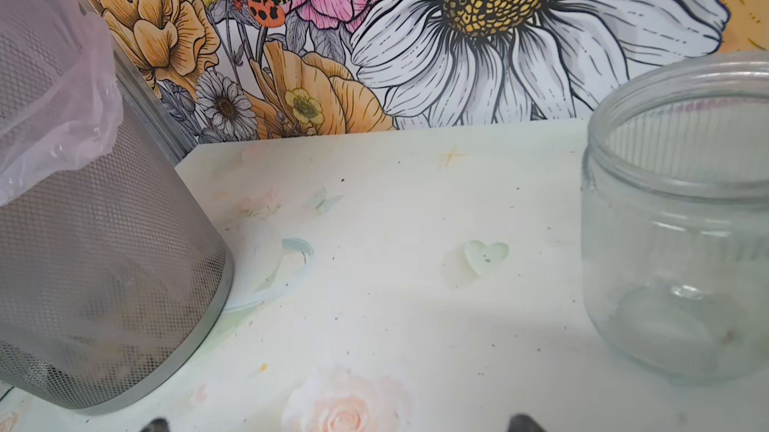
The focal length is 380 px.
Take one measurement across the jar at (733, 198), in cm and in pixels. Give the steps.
Real size: about 14.0 cm
Endpoints: (733, 55), (733, 376)
Size in the image = 376 - 55 = 321 px
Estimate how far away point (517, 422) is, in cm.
9.1
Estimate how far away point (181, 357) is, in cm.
33.4
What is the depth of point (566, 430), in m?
0.200
